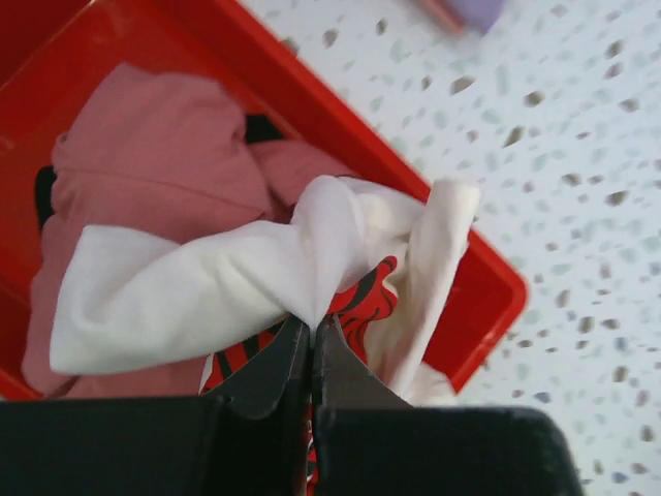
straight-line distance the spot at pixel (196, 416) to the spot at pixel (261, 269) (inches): 4
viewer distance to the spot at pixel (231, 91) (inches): 13
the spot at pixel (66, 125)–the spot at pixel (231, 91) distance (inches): 5
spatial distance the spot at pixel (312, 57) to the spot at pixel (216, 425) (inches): 15
